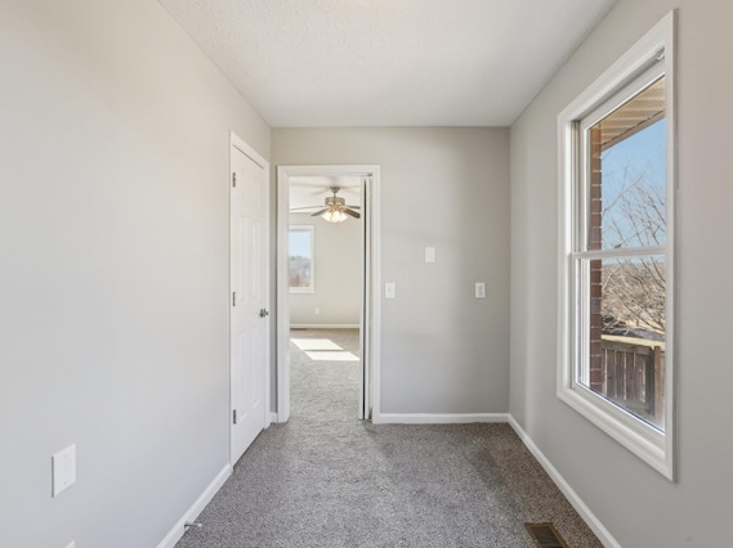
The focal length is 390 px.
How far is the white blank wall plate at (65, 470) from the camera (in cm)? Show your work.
Edge pixels: (75, 444), (52, 496)
Actual span ≈ 17.1 cm
Span in the image = √((75 − 52)² + (496 − 444)²) = 57 px
Distance = focal length × actual span / span in the image = 390 × 17.1 / 57 = 117.0 cm
